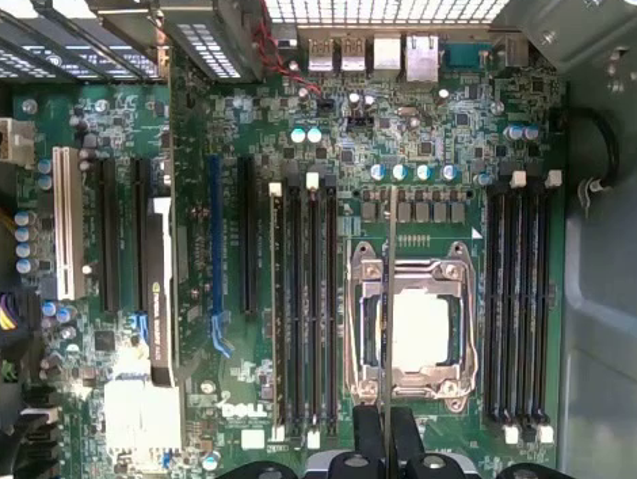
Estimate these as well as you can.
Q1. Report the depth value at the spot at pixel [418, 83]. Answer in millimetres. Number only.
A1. 286

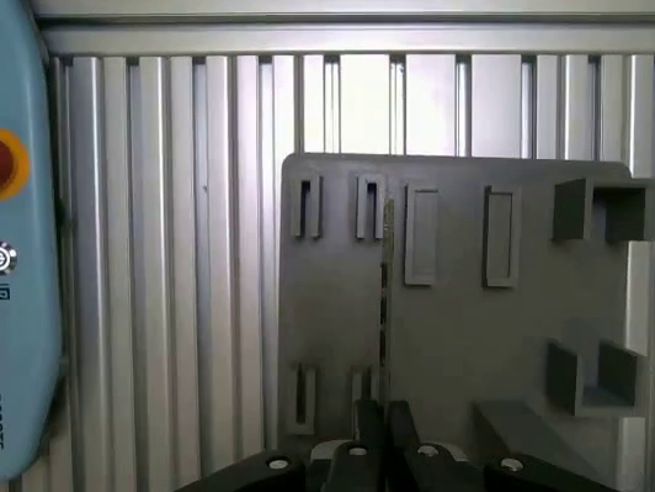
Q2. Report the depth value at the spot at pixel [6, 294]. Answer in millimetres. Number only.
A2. 261

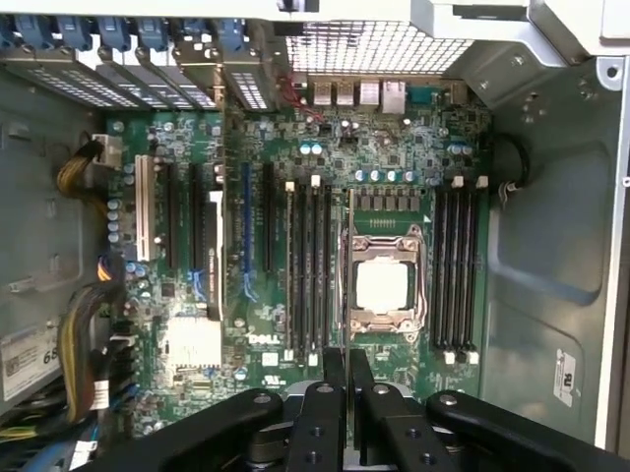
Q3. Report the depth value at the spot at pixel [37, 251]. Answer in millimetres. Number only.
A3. 252

